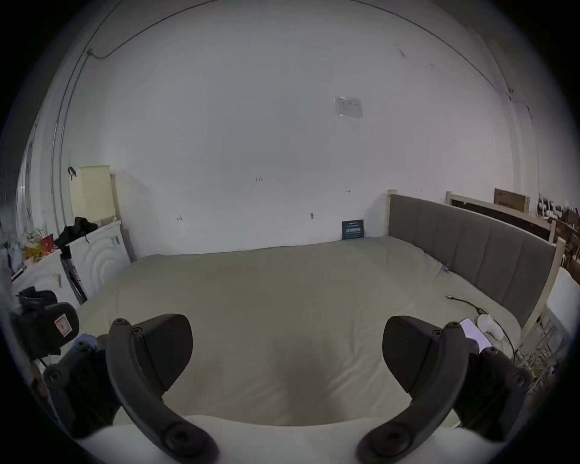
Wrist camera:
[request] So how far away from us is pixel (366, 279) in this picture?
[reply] 67.3 centimetres
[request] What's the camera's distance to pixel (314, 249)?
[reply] 108.5 centimetres
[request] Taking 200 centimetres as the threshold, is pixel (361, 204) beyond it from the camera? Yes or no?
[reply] No
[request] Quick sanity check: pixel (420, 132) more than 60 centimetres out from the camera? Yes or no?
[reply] Yes
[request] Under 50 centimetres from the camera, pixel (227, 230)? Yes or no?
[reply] No
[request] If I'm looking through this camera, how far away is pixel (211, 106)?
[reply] 91.0 centimetres
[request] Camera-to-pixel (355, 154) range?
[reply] 108.2 centimetres
